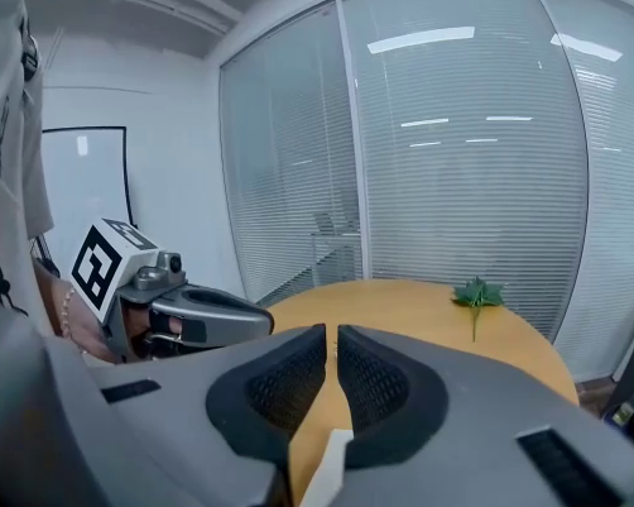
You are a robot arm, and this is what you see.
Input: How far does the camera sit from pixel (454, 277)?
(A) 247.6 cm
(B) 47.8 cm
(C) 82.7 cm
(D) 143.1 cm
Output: C
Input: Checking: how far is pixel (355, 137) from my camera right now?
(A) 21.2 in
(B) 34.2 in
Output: B
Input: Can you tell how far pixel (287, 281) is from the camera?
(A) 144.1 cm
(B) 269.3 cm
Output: A
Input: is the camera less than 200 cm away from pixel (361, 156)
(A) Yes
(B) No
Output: A
